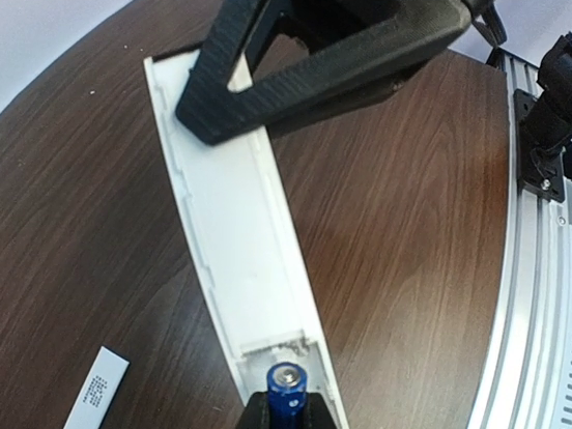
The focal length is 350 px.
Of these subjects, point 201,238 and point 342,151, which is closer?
point 201,238

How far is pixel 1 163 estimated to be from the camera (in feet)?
1.162

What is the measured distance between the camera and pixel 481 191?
1.110ft

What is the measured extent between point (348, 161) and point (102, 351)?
293mm

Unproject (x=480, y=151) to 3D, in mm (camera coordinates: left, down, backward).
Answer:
(-231, -76, -367)

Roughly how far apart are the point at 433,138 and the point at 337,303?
0.229m

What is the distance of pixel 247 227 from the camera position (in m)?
0.094

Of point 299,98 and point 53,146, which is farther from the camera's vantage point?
point 53,146

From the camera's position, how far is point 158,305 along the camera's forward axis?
0.892 ft

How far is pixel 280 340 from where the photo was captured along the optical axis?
0.313 feet

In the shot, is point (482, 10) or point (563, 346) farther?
point (563, 346)

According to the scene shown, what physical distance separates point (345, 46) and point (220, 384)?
0.800 ft

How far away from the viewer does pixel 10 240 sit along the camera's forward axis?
0.297 meters

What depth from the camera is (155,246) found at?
11.78 inches

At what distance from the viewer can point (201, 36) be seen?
47.6 cm

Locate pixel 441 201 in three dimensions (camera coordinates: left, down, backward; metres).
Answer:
(-0.158, -0.014, -0.330)

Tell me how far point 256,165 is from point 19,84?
0.594 metres

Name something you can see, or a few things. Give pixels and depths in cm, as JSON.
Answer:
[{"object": "blue battery", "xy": [287, 391], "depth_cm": 7.6}]
